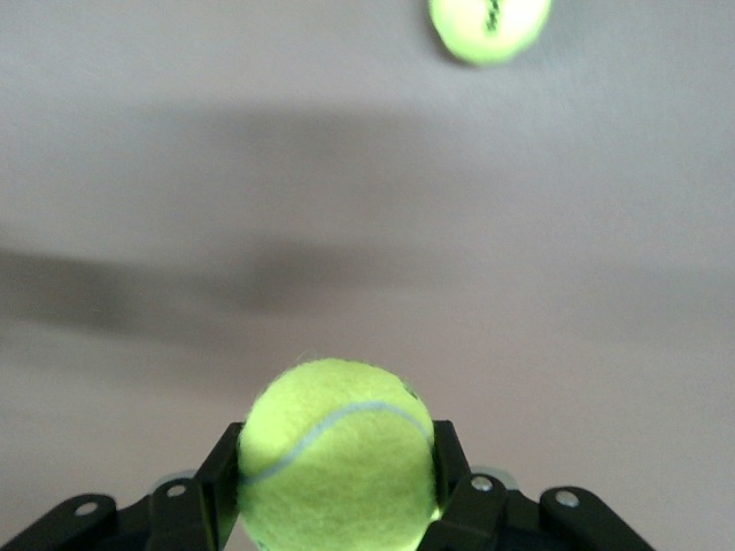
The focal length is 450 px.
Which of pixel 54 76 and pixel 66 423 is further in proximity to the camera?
pixel 66 423

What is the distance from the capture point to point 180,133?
1.119 ft

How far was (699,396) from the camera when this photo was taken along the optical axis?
378 millimetres

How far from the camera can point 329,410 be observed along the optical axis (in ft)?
0.429

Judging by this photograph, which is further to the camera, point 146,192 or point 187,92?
point 146,192

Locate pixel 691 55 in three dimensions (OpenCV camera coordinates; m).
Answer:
(0.210, -0.145, 0.288)

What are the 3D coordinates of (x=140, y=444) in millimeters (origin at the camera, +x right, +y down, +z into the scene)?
(-243, 177, 466)

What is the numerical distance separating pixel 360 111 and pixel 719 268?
297mm

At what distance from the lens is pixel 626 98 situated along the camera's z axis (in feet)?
0.987

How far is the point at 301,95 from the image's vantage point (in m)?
0.322

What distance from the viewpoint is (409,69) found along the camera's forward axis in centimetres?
30.8

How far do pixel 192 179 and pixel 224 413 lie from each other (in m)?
0.230

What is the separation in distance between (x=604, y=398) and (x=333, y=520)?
347mm

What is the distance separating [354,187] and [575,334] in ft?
0.720

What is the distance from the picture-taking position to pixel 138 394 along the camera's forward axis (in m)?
0.441

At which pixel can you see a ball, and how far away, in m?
(488, 25), 0.244 m

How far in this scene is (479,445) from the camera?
1.383 feet

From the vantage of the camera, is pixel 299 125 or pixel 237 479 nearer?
pixel 237 479
